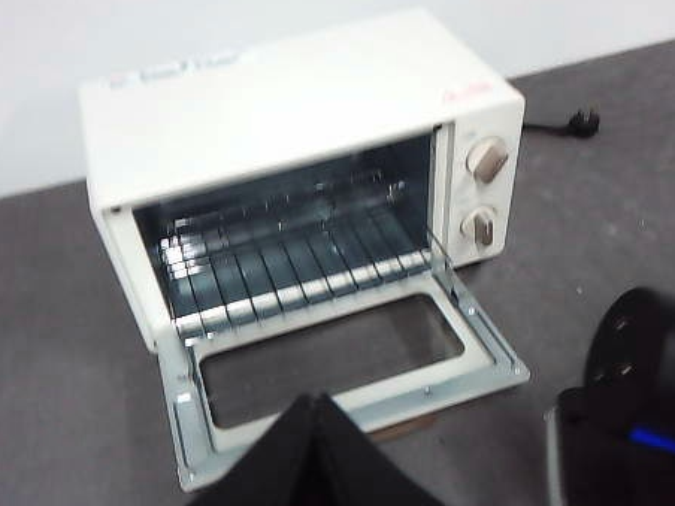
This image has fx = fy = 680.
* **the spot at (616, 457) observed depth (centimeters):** 34.9
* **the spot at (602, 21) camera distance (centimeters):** 99.5
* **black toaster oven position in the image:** no black toaster oven visible
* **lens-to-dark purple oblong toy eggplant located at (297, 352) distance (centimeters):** no dark purple oblong toy eggplant in this image
